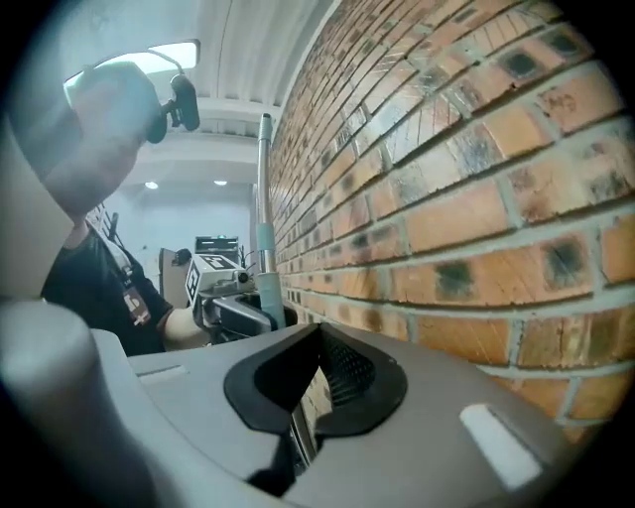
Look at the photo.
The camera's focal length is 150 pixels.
The estimated depth of pixel x=201, y=171 from the camera is 133.6 cm.
The estimated depth of pixel x=234, y=305 from the camera is 17.0 cm.
The estimated depth of pixel x=376, y=144 from the camera is 20.4 cm.
The estimated depth of pixel x=412, y=274 from the camera is 17.0 cm.
The estimated depth of pixel x=254, y=333 from the camera is 15.0 cm.
The estimated depth of pixel x=414, y=185 from the camera is 16.0 cm.
The picture puts pixel x=434, y=172 at a depth of 13.5 cm.
The vector from pixel x=201, y=171 to pixel x=412, y=274 has a length of 208.4 cm.
